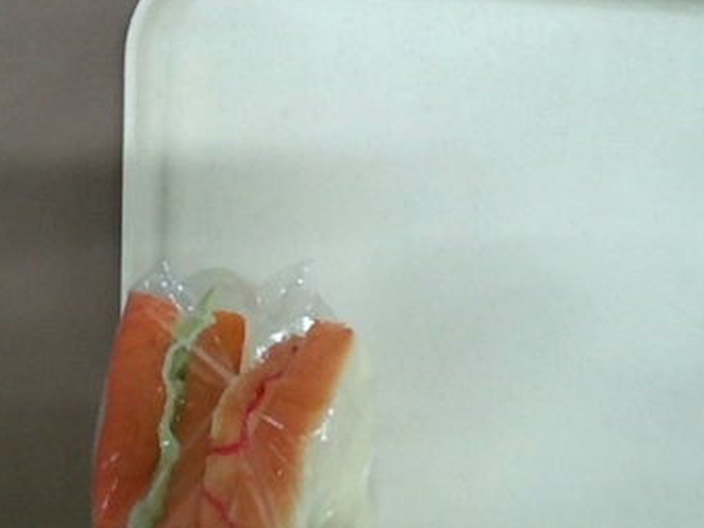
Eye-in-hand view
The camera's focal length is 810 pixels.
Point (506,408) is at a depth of 28.1 cm.
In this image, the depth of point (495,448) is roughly 28.5 cm.
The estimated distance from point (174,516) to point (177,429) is 2.1 cm.
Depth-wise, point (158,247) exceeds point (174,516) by 11.1 cm.
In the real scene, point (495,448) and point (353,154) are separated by 11.5 cm, point to point.
